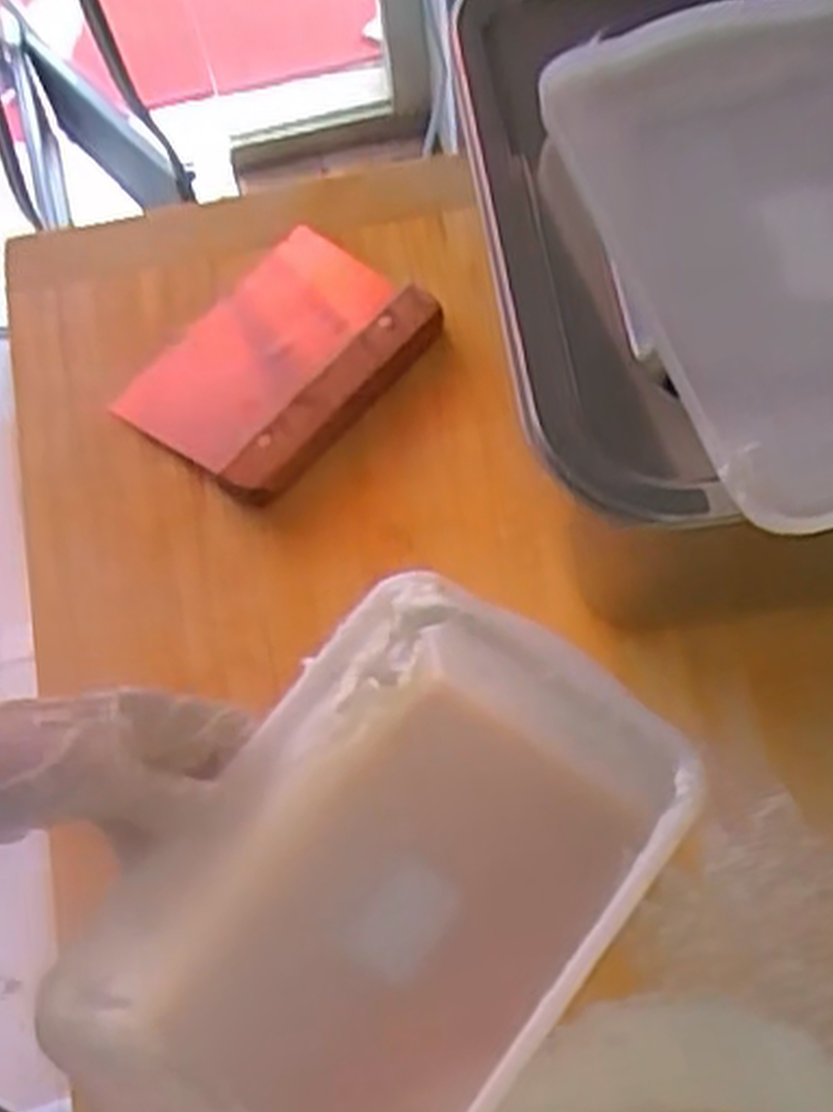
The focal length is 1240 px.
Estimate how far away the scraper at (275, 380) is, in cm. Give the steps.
Edges: (184, 461), (378, 271)
Physical span ≈ 13.4 cm
Span in the image = √((378 − 184)² + (461 − 271)²) = 272 px
Depth = focal length × physical span ÷ span in the image = 1240 × 13.4 ÷ 272 = 61.1 cm
